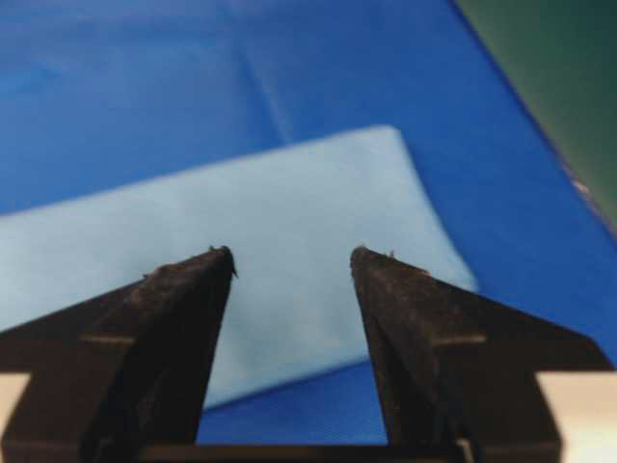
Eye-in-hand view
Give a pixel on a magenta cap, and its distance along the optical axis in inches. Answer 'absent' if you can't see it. absent
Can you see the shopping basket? No
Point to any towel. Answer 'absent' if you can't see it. (241, 223)
